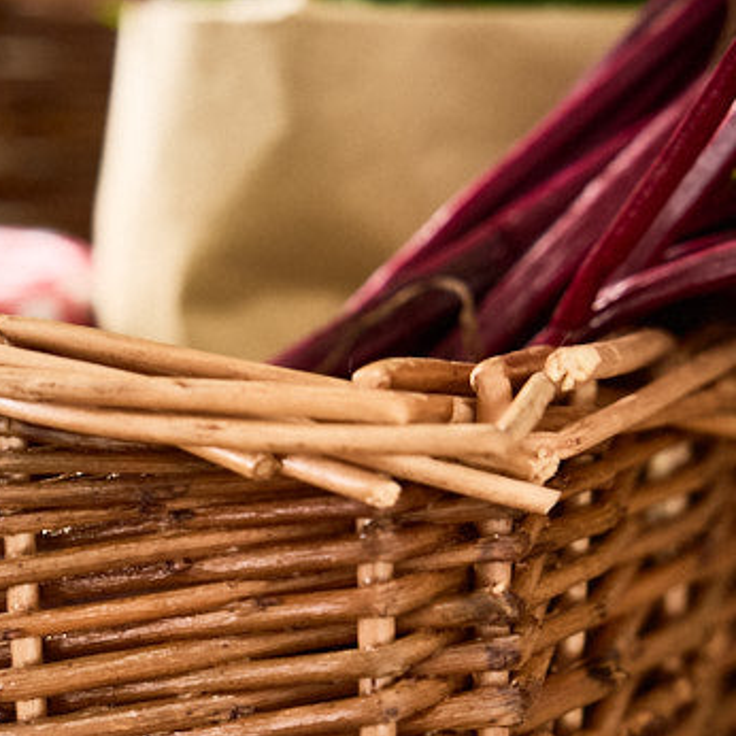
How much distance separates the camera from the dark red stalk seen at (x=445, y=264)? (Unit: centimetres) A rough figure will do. About 46 centimetres
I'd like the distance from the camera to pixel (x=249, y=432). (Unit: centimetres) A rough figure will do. About 39 centimetres
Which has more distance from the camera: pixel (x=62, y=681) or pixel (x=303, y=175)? Pixel (x=303, y=175)
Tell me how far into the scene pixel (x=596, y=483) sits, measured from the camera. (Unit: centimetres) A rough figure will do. About 43 centimetres
